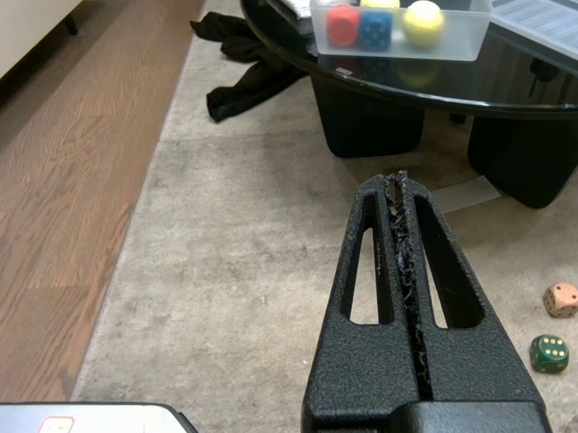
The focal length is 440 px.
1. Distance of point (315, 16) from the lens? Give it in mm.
618
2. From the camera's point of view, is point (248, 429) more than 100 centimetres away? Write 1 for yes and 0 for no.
0
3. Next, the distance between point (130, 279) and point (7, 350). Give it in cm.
22.4
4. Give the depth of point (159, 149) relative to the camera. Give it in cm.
122.9
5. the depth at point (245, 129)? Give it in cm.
126.3
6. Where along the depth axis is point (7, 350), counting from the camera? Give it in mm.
858
